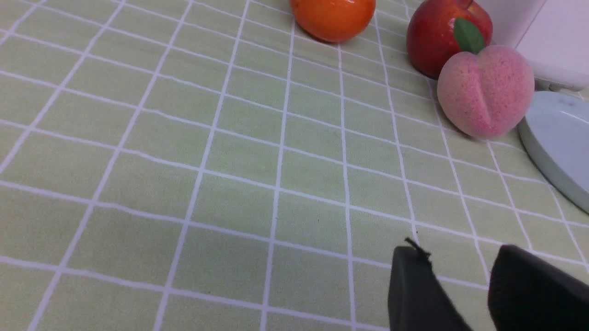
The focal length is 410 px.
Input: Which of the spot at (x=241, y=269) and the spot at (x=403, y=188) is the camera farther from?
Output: spot at (x=403, y=188)
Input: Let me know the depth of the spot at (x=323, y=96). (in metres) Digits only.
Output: 0.343
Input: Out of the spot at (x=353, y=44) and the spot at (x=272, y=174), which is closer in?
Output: spot at (x=272, y=174)
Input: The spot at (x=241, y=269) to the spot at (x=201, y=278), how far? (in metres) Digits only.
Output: 0.021
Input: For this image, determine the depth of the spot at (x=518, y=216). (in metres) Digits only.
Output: 0.320
